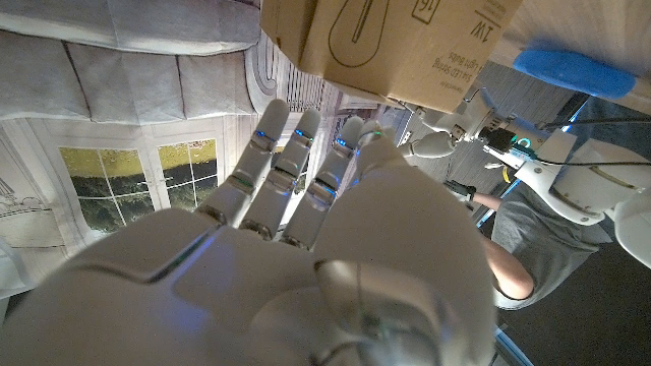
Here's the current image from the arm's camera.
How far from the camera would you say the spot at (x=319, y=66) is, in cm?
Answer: Relative to the camera, the spot at (x=319, y=66) sits at a depth of 13.6 cm.
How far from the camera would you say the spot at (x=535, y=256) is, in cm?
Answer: Relative to the camera, the spot at (x=535, y=256) sits at a depth of 106.0 cm.
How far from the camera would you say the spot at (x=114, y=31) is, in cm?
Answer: Relative to the camera, the spot at (x=114, y=31) sits at a depth of 44.1 cm.
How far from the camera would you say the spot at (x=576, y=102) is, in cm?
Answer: Relative to the camera, the spot at (x=576, y=102) sits at a depth of 130.0 cm.
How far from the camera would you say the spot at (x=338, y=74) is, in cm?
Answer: Relative to the camera, the spot at (x=338, y=74) sits at a depth of 14.2 cm.
